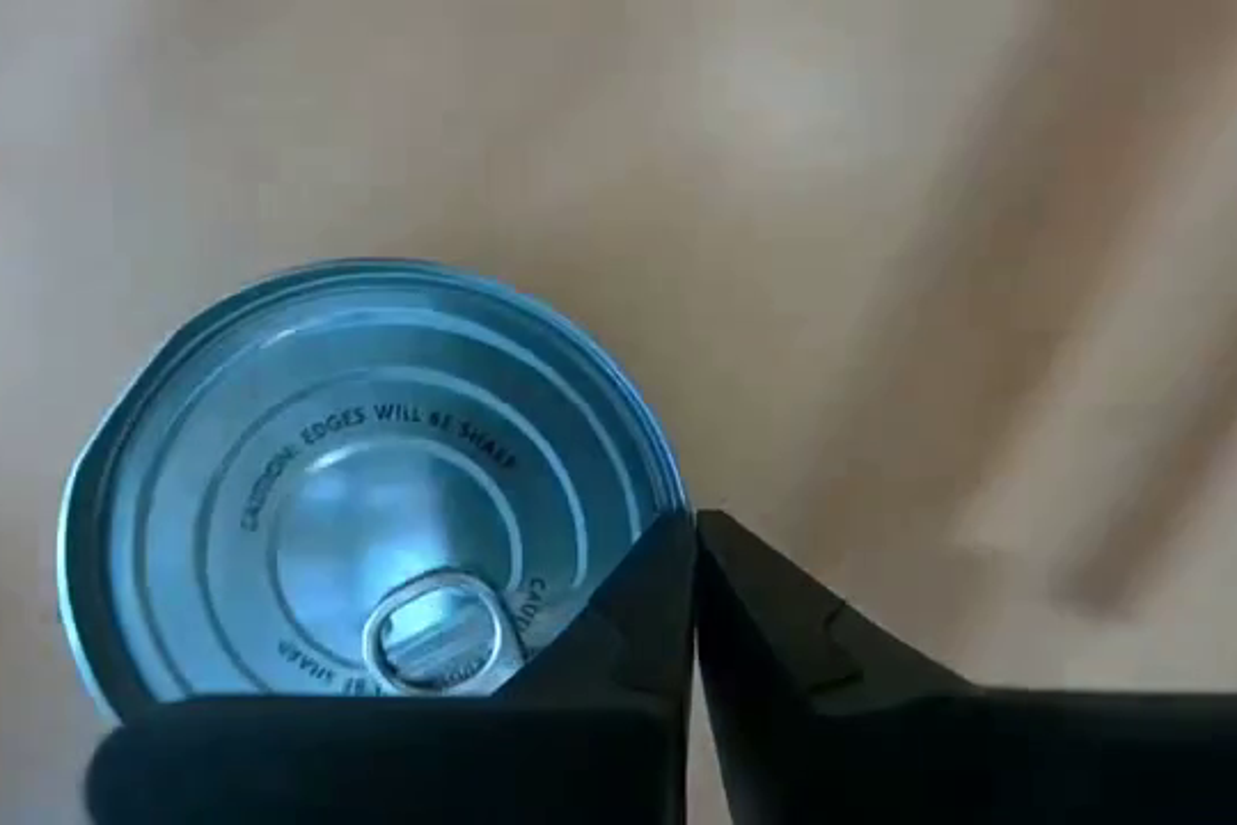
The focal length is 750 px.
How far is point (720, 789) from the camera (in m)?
0.15
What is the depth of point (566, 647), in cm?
6.5
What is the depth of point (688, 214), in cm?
13.2
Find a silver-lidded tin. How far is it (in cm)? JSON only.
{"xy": [374, 477], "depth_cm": 12.3}
